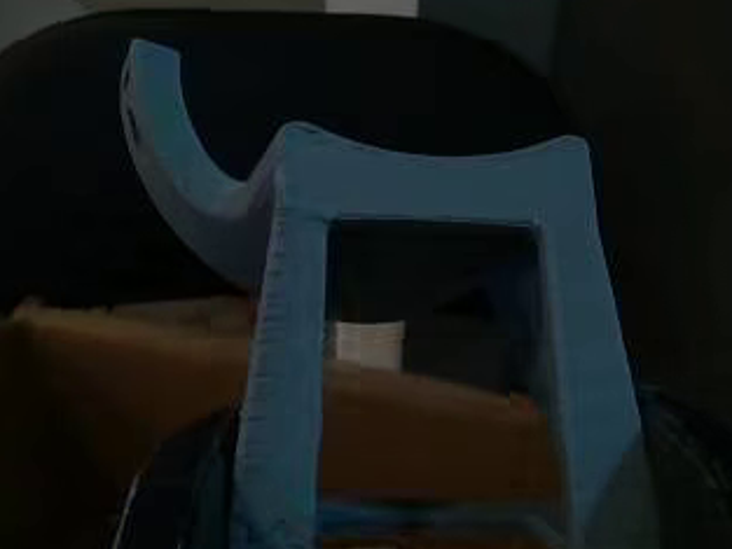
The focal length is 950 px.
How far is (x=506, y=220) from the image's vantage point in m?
0.11

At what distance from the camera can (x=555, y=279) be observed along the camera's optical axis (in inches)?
4.06

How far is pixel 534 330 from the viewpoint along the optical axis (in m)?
0.10

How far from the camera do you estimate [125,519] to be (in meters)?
0.08

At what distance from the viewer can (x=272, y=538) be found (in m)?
0.09

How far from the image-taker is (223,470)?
0.298 feet

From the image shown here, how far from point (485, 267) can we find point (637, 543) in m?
0.04

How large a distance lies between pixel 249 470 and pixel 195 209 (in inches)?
1.68

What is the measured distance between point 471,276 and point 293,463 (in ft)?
0.12

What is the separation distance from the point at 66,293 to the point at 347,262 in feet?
1.56

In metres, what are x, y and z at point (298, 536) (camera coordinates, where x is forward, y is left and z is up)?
(0.089, 0.006, -0.025)

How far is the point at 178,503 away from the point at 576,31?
694mm

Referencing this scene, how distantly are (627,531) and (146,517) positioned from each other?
4.6 cm

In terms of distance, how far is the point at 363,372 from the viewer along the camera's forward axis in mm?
503

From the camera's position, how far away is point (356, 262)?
0.11m

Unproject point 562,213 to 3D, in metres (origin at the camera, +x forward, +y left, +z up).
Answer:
(0.108, -0.022, 0.007)

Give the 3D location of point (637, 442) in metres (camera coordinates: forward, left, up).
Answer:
(0.096, -0.027, -0.017)

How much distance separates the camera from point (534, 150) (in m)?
0.11
